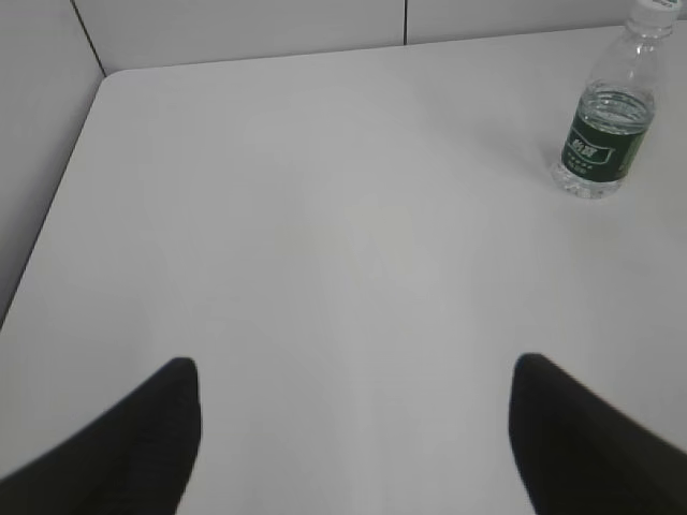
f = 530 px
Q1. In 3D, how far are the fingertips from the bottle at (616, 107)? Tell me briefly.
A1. About 40.7 cm.

